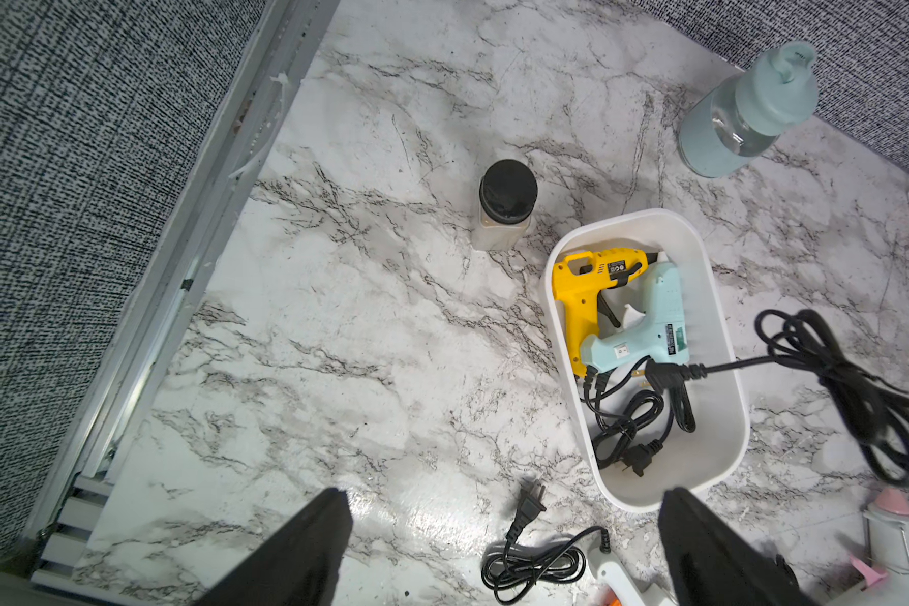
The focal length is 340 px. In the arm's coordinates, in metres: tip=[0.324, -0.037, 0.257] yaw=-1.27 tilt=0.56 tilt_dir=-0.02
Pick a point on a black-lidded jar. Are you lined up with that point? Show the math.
Black-lidded jar: pixel (507, 202)
Going straight down, the gripper lands at: (450, 381)
Offset right in the image ≈ 0.034 m
Offset up in the image ≈ 0.135 m
Image right, in the arm's axes = (cos(yaw), sin(yaw)) = (cos(-1.27), sin(-1.27)) = (0.296, -0.955)
Image up, in the arm's axes = (-sin(yaw), cos(yaw)) = (0.955, 0.296)
Move = offset right × image right + offset up × image up = 0.034 × (0.296, -0.955) + 0.135 × (0.955, 0.296) = (0.139, 0.007) m
Target = tip + move = (0.324, -0.037) + (0.139, 0.007) = (0.463, -0.030) m
Length of the move = √(0.139² + 0.007²) = 0.139 m
Lined up (within 0.02 m)? 0.139 ≥ 0.02, so no
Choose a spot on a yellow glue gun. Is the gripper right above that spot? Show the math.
Yellow glue gun: pixel (585, 285)
Going straight down, the gripper lands at: (450, 381)
Offset right in the image ≈ 0.127 m
Offset up in the image ≈ 0.088 m
Image right, in the arm's axes = (cos(yaw), sin(yaw)) = (cos(-1.27), sin(-1.27)) = (0.296, -0.955)
Image up, in the arm's axes = (-sin(yaw), cos(yaw)) = (0.955, 0.296)
Move = offset right × image right + offset up × image up = 0.127 × (0.296, -0.955) + 0.088 × (0.955, 0.296) = (0.122, -0.095) m
Target = tip + move = (0.324, -0.037) + (0.122, -0.095) = (0.446, -0.132) m
Length of the move = √(0.122² + (-0.095)²) = 0.155 m
Lined up (within 0.02 m)? 0.155 ≥ 0.02, so no
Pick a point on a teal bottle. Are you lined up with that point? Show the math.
Teal bottle: pixel (750, 110)
Going straight down, the gripper lands at: (450, 381)
Offset right in the image ≈ 0.261 m
Offset up in the image ≈ 0.233 m
Image right, in the arm's axes = (cos(yaw), sin(yaw)) = (cos(-1.27), sin(-1.27)) = (0.296, -0.955)
Image up, in the arm's axes = (-sin(yaw), cos(yaw)) = (0.955, 0.296)
Move = offset right × image right + offset up × image up = 0.261 × (0.296, -0.955) + 0.233 × (0.955, 0.296) = (0.300, -0.180) m
Target = tip + move = (0.324, -0.037) + (0.300, -0.180) = (0.624, -0.217) m
Length of the move = √(0.300² + (-0.180)²) = 0.350 m
Lined up (within 0.02 m)? 0.350 ≥ 0.02, so no
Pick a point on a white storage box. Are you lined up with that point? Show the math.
White storage box: pixel (692, 470)
Going straight down, the gripper lands at: (450, 381)
Offset right in the image ≈ 0.236 m
Offset up in the image ≈ -0.082 m
Image right, in the arm's axes = (cos(yaw), sin(yaw)) = (cos(-1.27), sin(-1.27)) = (0.296, -0.955)
Image up, in the arm's axes = (-sin(yaw), cos(yaw)) = (0.955, 0.296)
Move = offset right × image right + offset up × image up = 0.236 × (0.296, -0.955) + (-0.082) × (0.955, 0.296) = (-0.008, -0.250) m
Target = tip + move = (0.324, -0.037) + (-0.008, -0.250) = (0.316, -0.287) m
Length of the move = √((-0.008)² + (-0.250)²) = 0.250 m
Lined up (within 0.02 m)? 0.250 ≥ 0.02, so no
